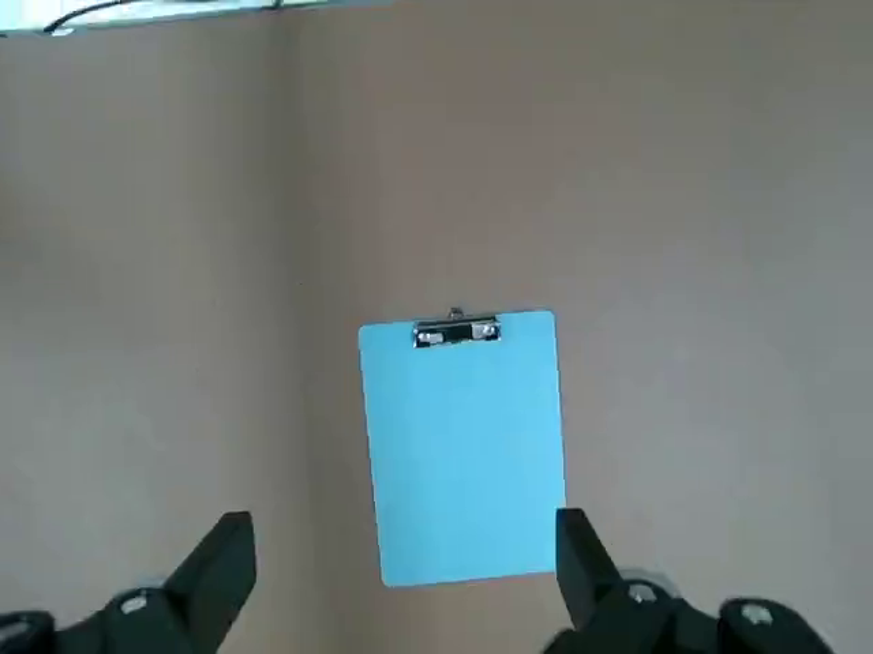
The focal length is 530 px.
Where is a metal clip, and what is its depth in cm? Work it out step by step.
Location: (459, 327)
Endpoints: (413, 331), (499, 321)
Apparent size = sqrt((499 - 413)**2 + (331 - 321)**2) = 87 px
Physical size ~ 9.6 cm
Distance = focal length * physical size / apparent size = 530 * 9.6 / 87 = 58.5 cm
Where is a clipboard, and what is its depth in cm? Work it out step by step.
Location: (461, 391)
Endpoints: (454, 309), (479, 578)
Apparent size = sqrt((479 - 454)**2 + (578 - 309)**2) = 270 px
Physical size ~ 31.2 cm
Distance = focal length * physical size / apparent size = 530 * 31.2 / 270 = 61.2 cm
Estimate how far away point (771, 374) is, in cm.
60.7
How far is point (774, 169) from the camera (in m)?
0.592
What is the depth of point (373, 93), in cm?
57.7
